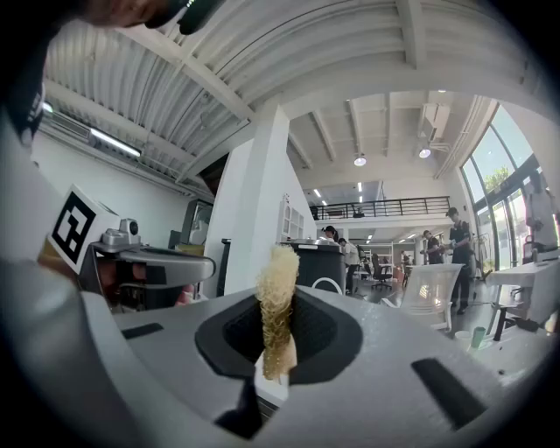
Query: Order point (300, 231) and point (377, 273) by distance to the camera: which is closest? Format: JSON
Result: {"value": "point (300, 231)"}
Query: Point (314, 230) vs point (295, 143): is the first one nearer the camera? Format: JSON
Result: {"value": true}
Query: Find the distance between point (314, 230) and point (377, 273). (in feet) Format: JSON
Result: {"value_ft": 8.9}
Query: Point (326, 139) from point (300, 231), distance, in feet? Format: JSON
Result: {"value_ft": 14.4}
